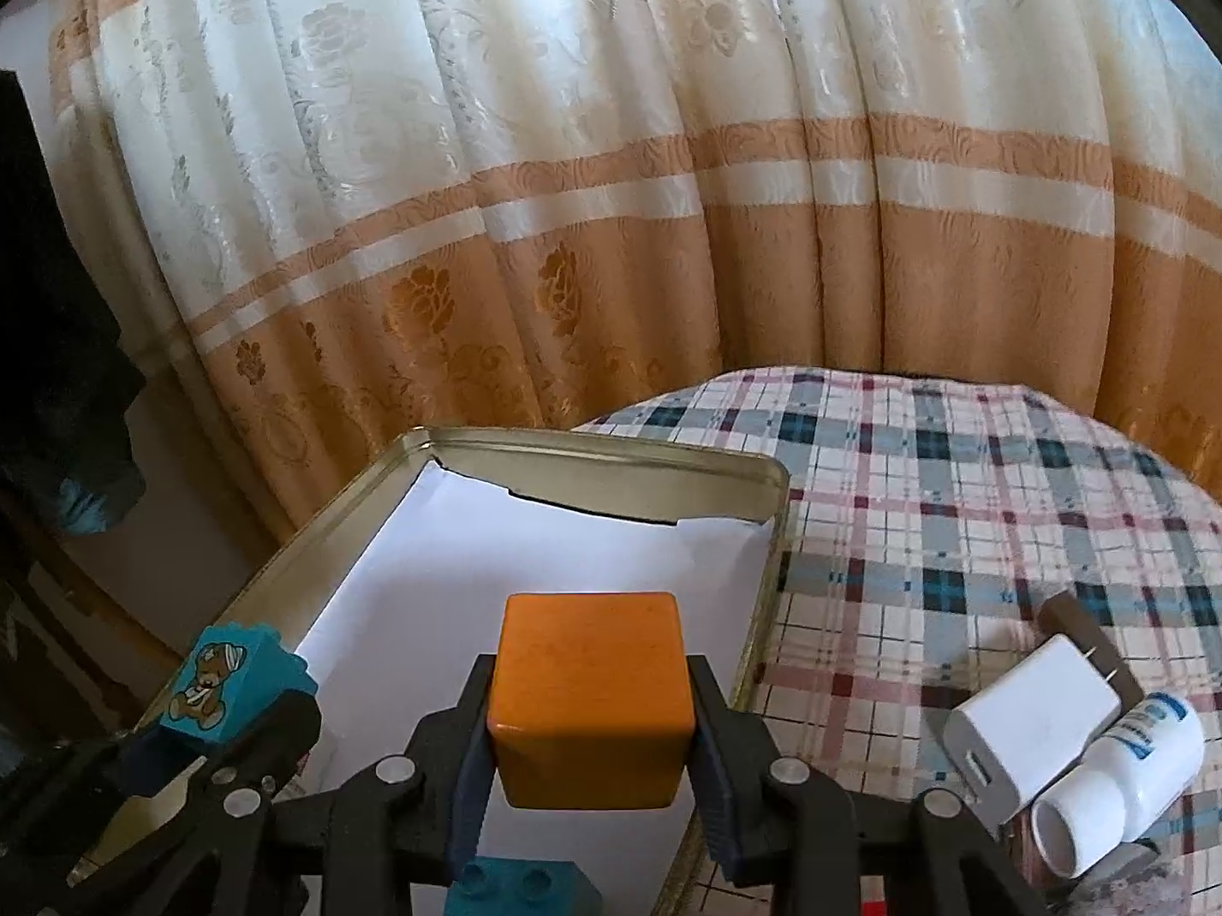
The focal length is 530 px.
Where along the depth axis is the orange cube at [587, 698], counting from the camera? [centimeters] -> About 9.6 centimeters from the camera.
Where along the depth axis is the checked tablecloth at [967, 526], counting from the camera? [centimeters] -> About 20.6 centimeters from the camera.
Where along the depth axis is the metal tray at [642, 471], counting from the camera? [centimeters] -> About 23.2 centimeters from the camera.
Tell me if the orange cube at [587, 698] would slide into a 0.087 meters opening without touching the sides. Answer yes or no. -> yes
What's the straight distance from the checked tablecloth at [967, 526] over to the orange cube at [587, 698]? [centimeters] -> I get 21.7 centimeters.
